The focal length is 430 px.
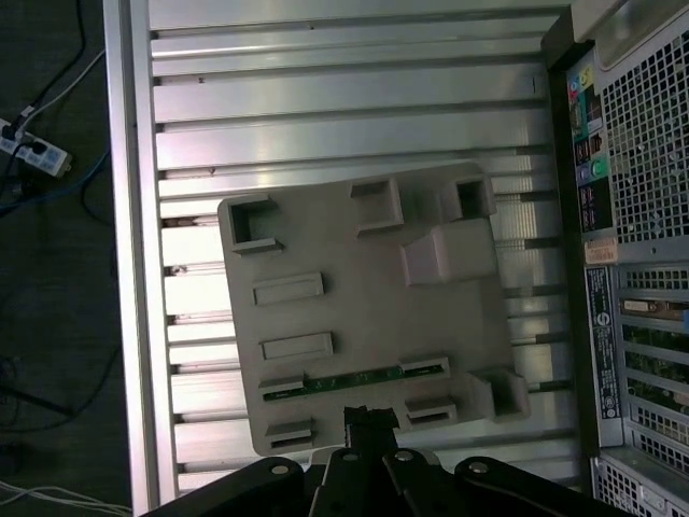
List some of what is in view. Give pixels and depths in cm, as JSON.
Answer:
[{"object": "grey holder tray", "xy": [355, 290], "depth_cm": 34.0}]

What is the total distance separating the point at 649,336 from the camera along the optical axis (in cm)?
29.5

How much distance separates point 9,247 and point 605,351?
1.397 m

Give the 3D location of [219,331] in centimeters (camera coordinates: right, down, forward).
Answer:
(-10.1, 5.5, 34.4)

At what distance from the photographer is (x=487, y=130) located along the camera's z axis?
355mm

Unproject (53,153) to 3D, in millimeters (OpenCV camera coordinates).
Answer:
(-790, -299, 1142)

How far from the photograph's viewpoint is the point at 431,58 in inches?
14.02

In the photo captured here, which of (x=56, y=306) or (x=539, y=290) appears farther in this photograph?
(x=56, y=306)

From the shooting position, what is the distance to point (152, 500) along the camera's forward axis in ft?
1.104

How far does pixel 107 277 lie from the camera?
3.801 ft

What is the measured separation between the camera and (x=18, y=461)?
1.139 metres

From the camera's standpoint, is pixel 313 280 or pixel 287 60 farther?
pixel 287 60

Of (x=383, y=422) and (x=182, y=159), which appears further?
(x=182, y=159)

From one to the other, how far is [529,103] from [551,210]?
0.304ft

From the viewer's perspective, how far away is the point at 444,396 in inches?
13.22

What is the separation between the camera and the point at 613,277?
1.077 ft

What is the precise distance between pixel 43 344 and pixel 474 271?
1312mm

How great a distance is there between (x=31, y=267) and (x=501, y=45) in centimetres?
128.5
